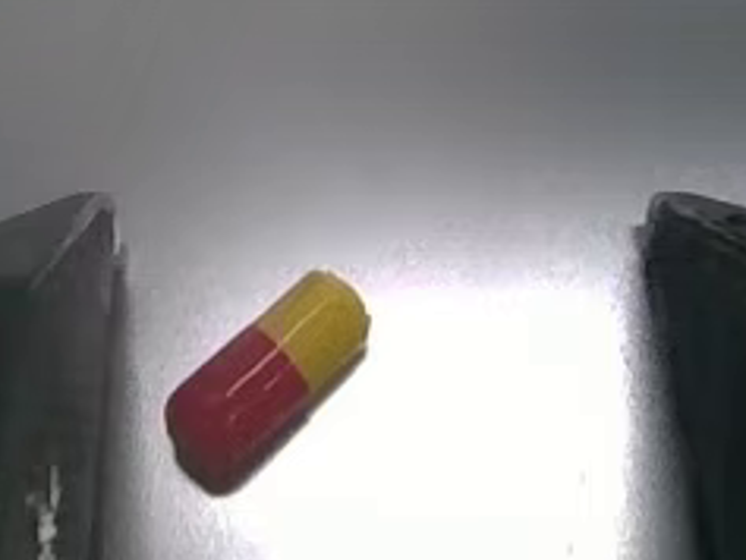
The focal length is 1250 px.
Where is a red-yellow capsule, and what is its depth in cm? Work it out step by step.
Position in the image: (269, 375)
Opposite edges: (180, 467), (354, 293)
Apparent size = sqrt((354 - 180)**2 + (467 - 293)**2) = 246 px
Actual size ~ 1.9 cm
Depth = focal length * actual size / apparent size = 1250 * 1.9 / 246 = 9.7 cm
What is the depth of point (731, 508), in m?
0.09
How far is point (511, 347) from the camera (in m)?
0.10
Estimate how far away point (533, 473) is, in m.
0.10
